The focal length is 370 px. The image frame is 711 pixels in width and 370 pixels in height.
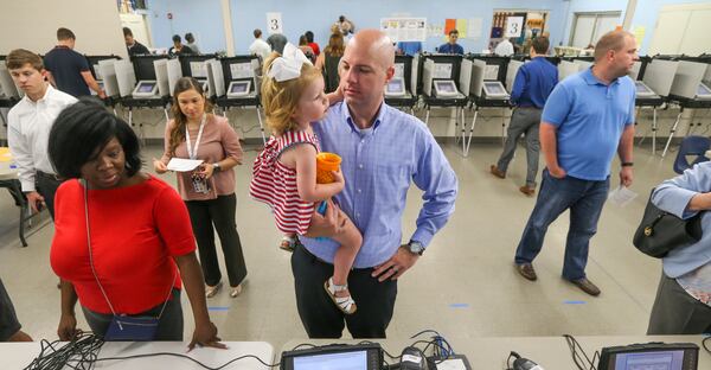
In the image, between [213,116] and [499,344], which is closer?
[499,344]

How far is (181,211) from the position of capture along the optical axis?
1.20m

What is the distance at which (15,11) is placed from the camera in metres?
5.49

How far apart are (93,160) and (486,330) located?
217 cm

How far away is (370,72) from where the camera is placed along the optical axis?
1.09 m

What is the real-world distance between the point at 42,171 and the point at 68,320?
1484mm

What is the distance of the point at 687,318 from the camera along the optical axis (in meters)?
1.35

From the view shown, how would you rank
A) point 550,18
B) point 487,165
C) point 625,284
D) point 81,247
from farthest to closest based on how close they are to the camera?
point 550,18 > point 487,165 > point 625,284 > point 81,247

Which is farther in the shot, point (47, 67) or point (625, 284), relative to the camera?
point (47, 67)

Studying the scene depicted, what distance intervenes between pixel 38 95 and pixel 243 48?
29.8ft

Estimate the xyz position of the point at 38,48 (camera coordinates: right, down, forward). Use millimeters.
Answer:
(-4806, -2075, 5637)

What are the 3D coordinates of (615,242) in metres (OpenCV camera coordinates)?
(2.24, 0.49, 3.20)

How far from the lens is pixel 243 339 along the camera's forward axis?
7.18 feet

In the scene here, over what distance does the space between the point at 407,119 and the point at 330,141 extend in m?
0.27

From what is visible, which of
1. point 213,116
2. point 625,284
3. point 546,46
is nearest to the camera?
point 213,116

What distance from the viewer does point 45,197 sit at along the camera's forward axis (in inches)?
95.0

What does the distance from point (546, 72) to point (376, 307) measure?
3680mm

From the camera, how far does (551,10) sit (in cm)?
1064

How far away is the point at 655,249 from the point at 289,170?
140 cm

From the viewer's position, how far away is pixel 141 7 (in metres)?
10.1

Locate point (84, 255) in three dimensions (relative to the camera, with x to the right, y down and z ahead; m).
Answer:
(-0.82, 0.21, 1.12)

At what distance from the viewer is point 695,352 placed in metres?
1.00
